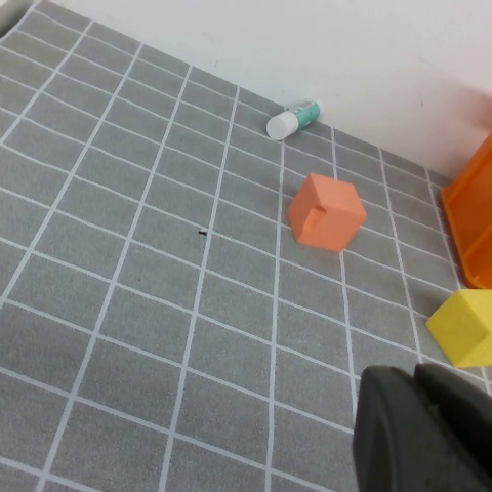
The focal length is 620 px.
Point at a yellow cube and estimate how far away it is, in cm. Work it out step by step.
Position in the image: (463, 323)
Edge pixels: (461, 290), (461, 366)
Size in pixels = 366 - 290 = 76 px
True size ≈ 4.7 cm
Depth = focal length × true size / size in pixels = 620 × 4.7 / 76 = 38.3 cm
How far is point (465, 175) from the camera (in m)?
0.522
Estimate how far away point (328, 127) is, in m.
0.587
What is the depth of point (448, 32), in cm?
52.3
